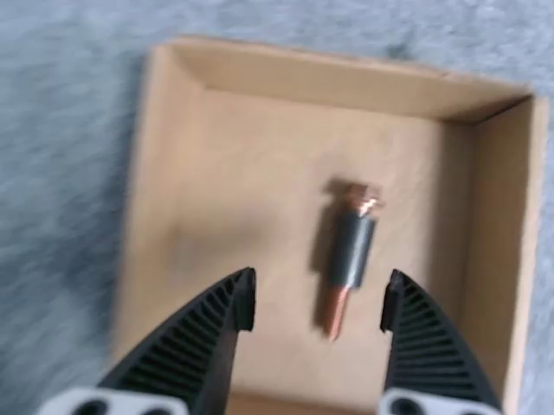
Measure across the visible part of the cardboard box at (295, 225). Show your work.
Physical size ≈ 16.0 cm
Endpoints: (130, 205), (534, 256)
Apparent size = √((534 − 130)² + (256 − 205)²) = 407 px
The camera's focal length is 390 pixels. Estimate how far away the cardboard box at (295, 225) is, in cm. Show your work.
Distance = focal length × physical size ÷ apparent size = 390 × 16.0 ÷ 407 = 15.3 cm
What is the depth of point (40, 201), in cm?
19.4
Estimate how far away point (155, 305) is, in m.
0.178
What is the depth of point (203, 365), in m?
0.088
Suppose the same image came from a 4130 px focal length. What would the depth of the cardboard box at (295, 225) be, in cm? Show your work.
Distance = focal length × physical size ÷ apparent size = 4130 × 16.0 ÷ 407 = 162.4 cm
